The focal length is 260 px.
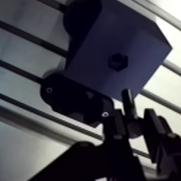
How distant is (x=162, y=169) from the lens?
0.134 metres

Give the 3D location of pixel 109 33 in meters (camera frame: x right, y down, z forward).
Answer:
(0.016, -0.049, 0.218)

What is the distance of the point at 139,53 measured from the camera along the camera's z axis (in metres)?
0.228

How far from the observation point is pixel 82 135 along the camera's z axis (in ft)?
1.253

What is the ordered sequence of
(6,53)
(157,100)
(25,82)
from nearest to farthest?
1. (6,53)
2. (25,82)
3. (157,100)

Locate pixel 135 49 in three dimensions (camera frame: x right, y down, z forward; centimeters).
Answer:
(4.0, -3.7, 22.6)

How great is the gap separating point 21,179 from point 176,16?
0.367m

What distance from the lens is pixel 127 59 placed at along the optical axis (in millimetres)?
234

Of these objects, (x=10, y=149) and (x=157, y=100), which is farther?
(x=10, y=149)

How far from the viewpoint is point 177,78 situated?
32.4 cm

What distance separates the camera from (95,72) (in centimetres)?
23.9

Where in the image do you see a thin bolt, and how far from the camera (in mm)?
(128,99), 194 mm

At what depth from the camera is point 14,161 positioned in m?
0.403

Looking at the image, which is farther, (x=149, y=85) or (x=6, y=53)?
(x=149, y=85)

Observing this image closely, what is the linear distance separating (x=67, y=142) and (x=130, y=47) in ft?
0.685

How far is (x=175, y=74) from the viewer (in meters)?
0.321

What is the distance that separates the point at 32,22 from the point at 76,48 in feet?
0.281

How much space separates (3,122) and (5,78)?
0.221ft
